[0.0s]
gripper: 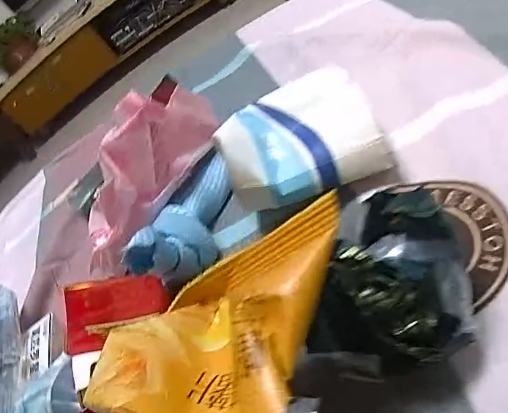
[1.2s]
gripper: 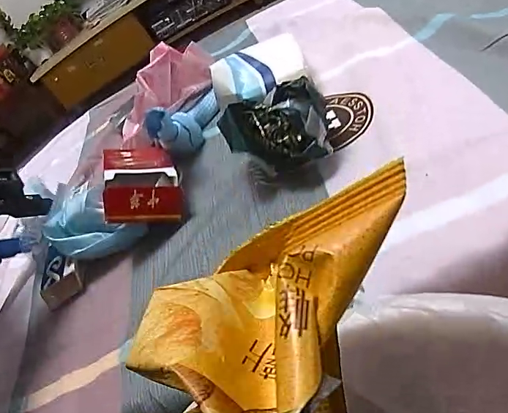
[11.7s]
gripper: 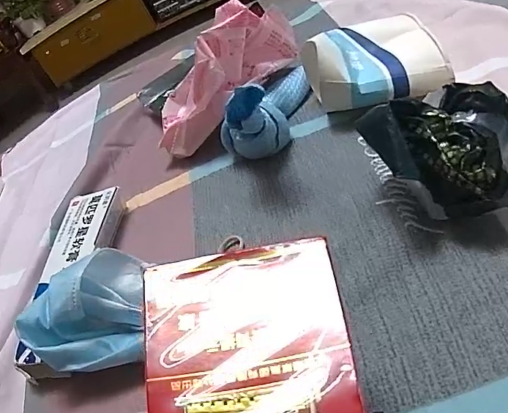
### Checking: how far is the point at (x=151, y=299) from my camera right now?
4.9 in

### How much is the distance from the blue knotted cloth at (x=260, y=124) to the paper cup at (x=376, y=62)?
3.4 in

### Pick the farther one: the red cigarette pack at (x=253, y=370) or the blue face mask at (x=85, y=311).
The blue face mask

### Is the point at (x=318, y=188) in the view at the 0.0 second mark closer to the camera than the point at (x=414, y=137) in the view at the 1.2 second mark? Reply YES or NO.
YES

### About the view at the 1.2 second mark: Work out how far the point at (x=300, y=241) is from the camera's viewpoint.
4.8 in

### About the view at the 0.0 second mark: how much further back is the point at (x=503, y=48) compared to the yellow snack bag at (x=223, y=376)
5.0 in

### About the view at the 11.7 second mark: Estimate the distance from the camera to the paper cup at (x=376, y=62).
10.6 in

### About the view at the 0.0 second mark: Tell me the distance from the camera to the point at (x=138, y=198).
10.4 in

